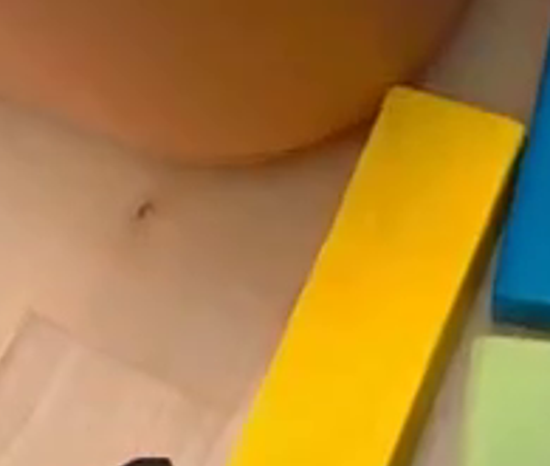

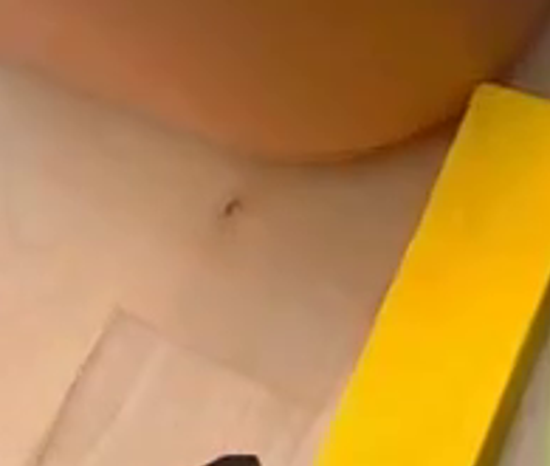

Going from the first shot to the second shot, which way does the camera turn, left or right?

left

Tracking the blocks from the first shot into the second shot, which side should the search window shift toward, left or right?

right

